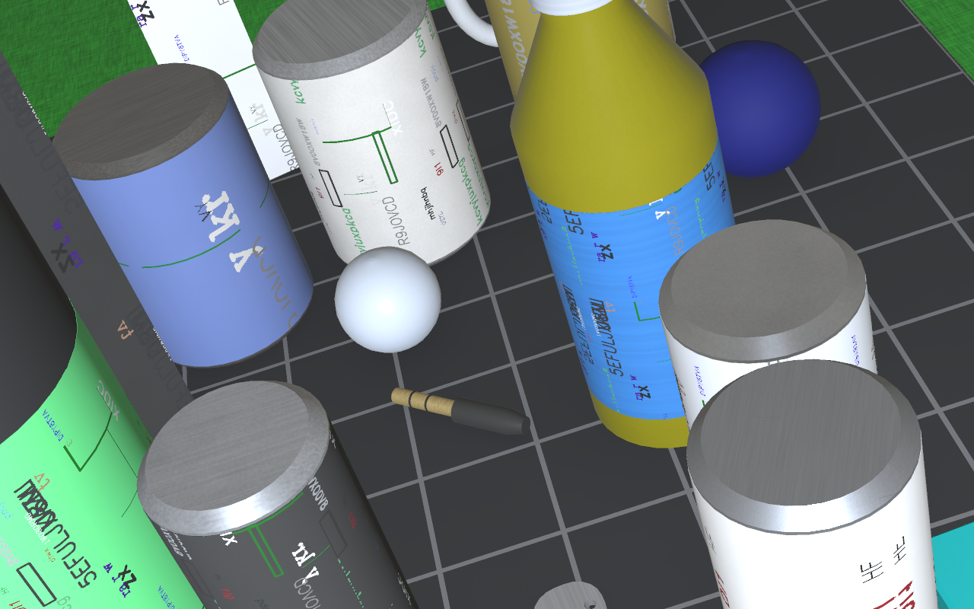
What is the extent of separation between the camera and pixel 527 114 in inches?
17.80

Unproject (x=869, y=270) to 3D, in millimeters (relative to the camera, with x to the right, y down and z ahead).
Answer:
(147, -13, 562)

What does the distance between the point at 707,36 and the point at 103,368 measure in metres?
0.399

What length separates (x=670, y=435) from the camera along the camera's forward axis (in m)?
0.517

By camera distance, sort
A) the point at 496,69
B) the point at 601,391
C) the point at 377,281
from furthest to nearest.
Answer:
the point at 496,69 → the point at 377,281 → the point at 601,391

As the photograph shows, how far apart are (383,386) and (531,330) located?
0.063 m

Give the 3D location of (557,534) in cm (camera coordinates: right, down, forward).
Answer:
(2.4, 7.9, 50.6)

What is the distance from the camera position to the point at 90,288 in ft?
1.630

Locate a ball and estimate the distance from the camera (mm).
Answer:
(387, 299), 569 mm

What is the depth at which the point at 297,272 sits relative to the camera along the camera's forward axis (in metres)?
0.620

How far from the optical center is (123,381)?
51.8 centimetres

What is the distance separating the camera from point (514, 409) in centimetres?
54.4

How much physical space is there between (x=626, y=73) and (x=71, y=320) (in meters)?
0.174

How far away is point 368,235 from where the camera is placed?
619 mm

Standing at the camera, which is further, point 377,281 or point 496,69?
point 496,69

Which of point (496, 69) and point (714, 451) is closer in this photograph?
point (714, 451)

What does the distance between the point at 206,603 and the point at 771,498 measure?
0.525ft

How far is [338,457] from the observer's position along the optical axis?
0.384m
